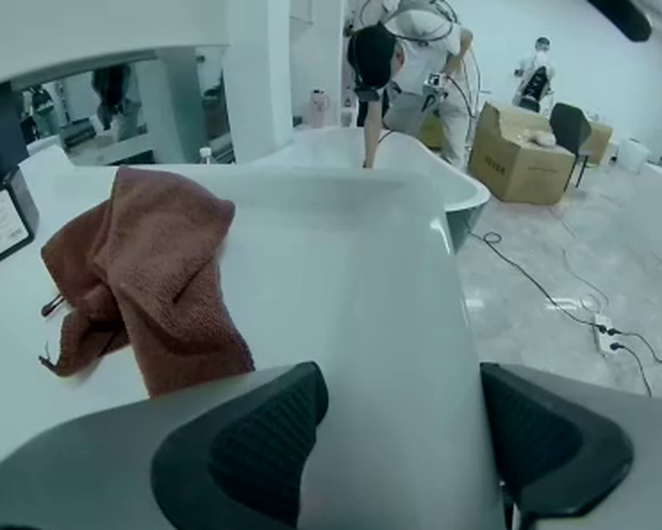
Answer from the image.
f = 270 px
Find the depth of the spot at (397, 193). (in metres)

About 0.161 m from the camera.

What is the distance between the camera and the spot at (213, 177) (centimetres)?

Approximately 22.2 cm.

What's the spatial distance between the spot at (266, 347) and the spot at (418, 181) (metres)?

Around 0.129 m.

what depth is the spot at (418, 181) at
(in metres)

Close to 0.159 m.

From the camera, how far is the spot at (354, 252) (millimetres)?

Roughly 153 mm.

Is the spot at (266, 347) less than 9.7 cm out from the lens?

No.

